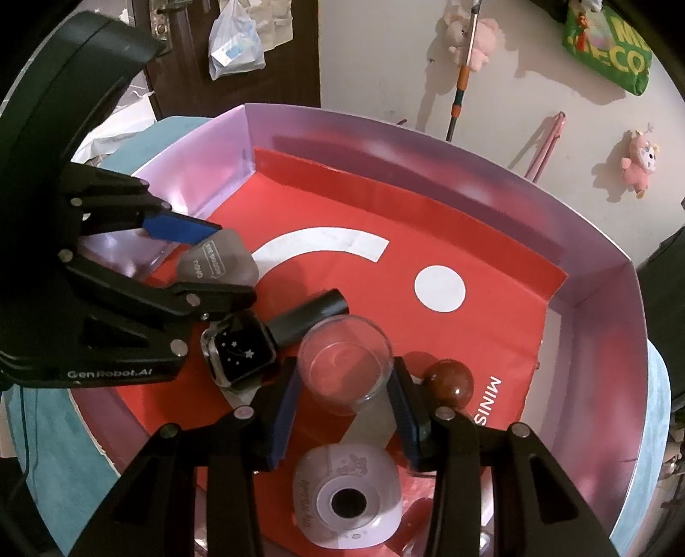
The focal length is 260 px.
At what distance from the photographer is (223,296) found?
0.395ft

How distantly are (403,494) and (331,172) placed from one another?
197 mm

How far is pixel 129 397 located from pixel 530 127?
3.941 feet

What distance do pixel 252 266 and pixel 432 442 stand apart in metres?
0.125

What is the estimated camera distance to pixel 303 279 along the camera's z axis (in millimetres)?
156

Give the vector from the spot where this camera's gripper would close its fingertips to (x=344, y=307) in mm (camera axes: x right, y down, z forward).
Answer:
(0, -31, 3)

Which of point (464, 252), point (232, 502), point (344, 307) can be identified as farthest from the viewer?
point (464, 252)

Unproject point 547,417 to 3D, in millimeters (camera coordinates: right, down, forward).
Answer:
(124, 72, 110)

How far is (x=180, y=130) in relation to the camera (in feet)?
0.978

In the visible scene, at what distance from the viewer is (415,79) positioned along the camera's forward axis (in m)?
0.752

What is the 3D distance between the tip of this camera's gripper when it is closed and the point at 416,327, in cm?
4.5

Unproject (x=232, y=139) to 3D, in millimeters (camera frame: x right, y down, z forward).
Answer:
(-91, -129, 174)

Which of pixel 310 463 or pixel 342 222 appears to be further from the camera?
pixel 342 222

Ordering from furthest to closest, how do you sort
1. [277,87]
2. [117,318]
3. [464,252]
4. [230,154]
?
[277,87]
[230,154]
[464,252]
[117,318]

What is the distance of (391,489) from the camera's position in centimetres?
8.2

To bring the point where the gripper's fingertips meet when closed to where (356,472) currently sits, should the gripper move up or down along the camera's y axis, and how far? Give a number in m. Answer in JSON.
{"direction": "down", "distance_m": 0.031}

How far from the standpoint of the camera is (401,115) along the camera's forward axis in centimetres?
93.1

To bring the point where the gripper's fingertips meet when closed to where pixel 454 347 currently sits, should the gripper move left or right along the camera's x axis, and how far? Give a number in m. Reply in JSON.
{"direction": "right", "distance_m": 0.059}

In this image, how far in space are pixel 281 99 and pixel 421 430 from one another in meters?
1.230

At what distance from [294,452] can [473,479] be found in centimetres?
8.8

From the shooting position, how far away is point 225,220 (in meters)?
0.181

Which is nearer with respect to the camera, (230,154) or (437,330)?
(437,330)

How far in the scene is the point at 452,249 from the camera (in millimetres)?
160

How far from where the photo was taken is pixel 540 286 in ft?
0.450

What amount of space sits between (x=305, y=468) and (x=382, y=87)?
49.52 inches

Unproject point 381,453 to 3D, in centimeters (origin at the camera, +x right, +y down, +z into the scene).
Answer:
(1.6, 6.3, 9.3)
